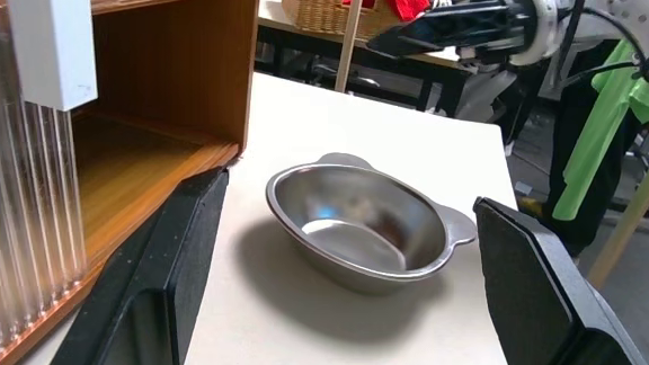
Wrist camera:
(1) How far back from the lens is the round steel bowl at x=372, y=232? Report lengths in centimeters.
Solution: 39.3 centimeters
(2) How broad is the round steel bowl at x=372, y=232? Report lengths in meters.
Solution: 0.144 meters
